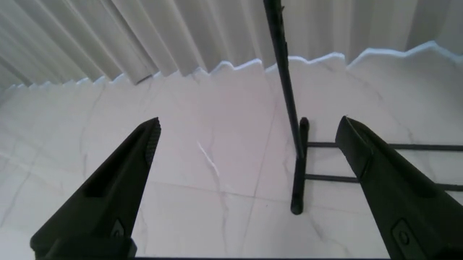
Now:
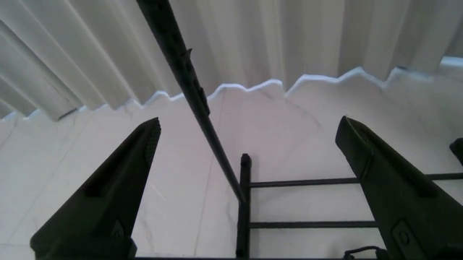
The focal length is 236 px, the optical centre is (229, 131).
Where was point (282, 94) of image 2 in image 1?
[344, 67]
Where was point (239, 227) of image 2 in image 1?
[295, 177]
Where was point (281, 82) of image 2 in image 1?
[343, 55]
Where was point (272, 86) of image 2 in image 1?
[334, 59]
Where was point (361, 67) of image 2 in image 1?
[434, 41]
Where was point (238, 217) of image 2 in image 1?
[295, 169]
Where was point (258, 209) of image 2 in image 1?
[313, 164]
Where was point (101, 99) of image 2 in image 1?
[175, 66]
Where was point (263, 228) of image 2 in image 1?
[317, 180]
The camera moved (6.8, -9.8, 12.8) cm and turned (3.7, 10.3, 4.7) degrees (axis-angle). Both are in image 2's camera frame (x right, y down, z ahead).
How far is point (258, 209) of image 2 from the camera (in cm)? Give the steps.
Same point in image 1: (313, 164)
Lens distortion: small
Corrected for the turn = (313, 164) rotated by (-3.7, -10.3, -4.7) degrees = (271, 173)
Shift in y = 173 − 209 = -36 px
Pixels from centre = 173 − 131 = 42 px
Depth = (focal length × move down − pixels from centre × move ahead) / shift = (236 × (-9.8) − 42 × 12.8) / (-36) = (-2312.8 − 537.6) / (-36) = -2850.4 / (-36) = 79.2 cm
